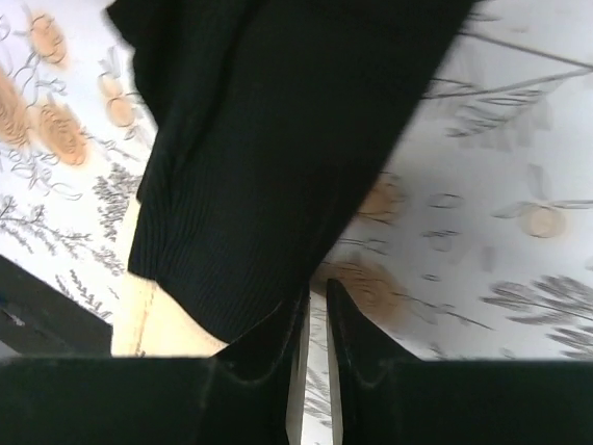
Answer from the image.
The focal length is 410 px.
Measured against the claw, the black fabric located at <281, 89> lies left.
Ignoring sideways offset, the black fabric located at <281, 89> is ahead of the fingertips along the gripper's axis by 0.030 m.
